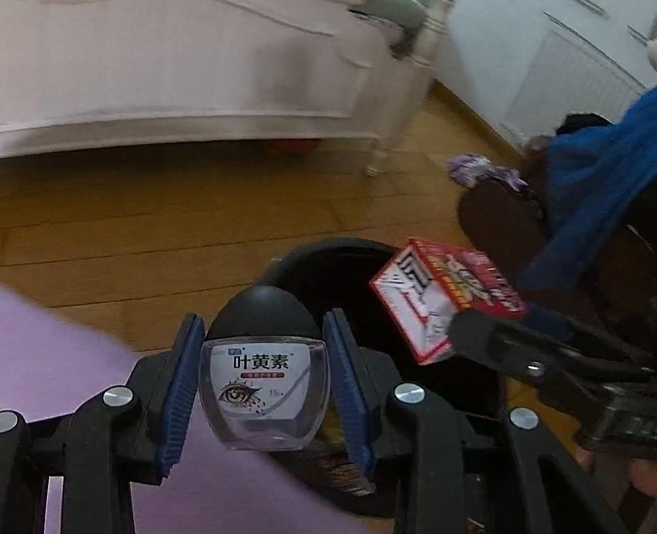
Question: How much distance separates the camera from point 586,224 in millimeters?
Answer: 779 mm

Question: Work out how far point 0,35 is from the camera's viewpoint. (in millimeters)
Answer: 459 mm

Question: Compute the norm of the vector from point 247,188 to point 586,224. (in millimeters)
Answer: 929 mm

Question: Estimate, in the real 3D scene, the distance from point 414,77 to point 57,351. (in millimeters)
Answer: 1168 mm

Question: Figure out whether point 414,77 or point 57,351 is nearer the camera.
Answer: point 57,351

